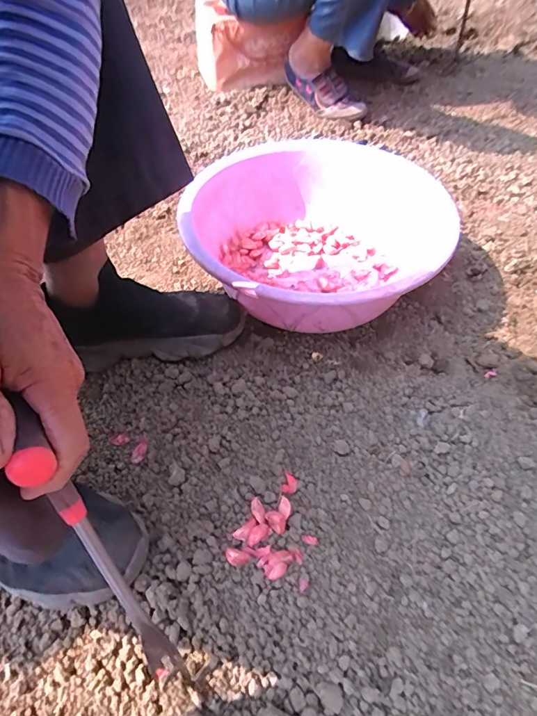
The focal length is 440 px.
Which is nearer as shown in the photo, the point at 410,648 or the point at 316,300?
the point at 410,648

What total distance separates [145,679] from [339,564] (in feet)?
0.649

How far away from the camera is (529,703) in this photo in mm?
360

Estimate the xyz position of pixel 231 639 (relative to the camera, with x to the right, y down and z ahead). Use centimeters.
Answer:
(-3.4, 25.3, 39.2)

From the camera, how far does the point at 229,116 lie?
3.405 feet

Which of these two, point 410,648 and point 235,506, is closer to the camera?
point 410,648

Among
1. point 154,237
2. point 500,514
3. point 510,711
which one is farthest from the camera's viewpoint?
point 154,237

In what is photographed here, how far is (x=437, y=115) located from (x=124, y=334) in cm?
95.3

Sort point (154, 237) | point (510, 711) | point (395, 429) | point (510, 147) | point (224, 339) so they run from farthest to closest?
point (510, 147) > point (154, 237) > point (224, 339) > point (395, 429) > point (510, 711)

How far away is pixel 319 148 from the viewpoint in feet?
2.365

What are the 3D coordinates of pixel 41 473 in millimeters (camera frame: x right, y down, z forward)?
(-126, 64, 241)

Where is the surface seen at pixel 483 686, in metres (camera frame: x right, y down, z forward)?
(0.181, 0.277, 0.368)

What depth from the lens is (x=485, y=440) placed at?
1.663 ft

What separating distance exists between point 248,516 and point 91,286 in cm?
30.3

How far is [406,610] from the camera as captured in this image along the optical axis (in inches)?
15.94

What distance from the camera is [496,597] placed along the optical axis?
0.410 metres

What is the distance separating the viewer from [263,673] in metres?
0.372

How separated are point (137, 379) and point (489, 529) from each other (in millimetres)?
441

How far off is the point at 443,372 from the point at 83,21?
1.684ft

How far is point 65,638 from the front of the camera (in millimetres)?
398

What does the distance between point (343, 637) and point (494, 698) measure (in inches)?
5.07

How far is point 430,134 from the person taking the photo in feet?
3.183

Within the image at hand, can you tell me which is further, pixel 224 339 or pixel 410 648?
pixel 224 339
